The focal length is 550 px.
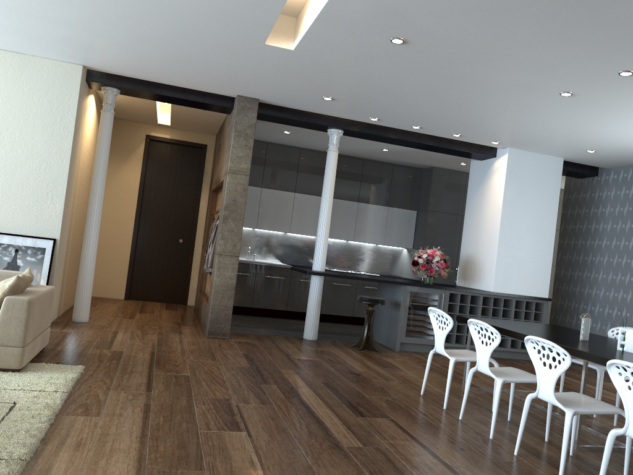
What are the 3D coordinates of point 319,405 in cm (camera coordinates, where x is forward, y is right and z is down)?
(434, 3, 133)

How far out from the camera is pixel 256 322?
847cm

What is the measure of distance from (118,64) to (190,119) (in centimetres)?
245

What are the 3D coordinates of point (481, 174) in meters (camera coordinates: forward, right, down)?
(8.37, 2.53, -0.97)

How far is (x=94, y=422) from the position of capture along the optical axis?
3356 mm

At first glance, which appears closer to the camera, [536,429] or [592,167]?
[536,429]

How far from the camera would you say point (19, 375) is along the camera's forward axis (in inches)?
160

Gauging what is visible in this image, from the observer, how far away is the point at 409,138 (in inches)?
302

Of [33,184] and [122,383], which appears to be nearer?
[122,383]

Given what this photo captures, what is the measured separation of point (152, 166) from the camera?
30.8 feet

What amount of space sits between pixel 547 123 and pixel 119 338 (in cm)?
541

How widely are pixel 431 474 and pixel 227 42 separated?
3.93m

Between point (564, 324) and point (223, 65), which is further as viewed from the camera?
point (564, 324)

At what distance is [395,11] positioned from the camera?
3.96 meters

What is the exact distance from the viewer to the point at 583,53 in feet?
14.1

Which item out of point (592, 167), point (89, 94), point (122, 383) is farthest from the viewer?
point (592, 167)

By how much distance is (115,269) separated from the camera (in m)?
9.15

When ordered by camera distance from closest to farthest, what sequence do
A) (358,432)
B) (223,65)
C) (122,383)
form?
(358,432) < (122,383) < (223,65)

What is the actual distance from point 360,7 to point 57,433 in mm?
3417

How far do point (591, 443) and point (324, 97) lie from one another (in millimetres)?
4361

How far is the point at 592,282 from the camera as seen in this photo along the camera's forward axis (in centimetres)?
837

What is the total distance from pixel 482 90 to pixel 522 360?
4.29m

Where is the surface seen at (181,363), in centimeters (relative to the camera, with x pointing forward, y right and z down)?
(516, -127, 119)
